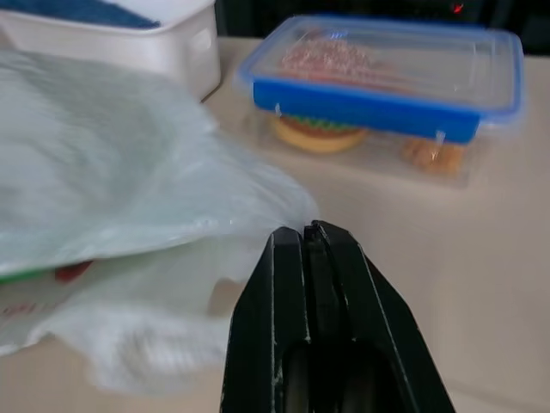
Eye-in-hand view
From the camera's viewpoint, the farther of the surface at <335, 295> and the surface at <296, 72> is the surface at <296, 72>.
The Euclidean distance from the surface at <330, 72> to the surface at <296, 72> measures 3 cm.
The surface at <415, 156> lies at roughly 29 cm from the camera.
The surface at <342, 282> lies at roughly 6 cm from the camera.
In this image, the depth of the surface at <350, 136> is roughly 29 cm.
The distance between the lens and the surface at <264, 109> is 25 cm.
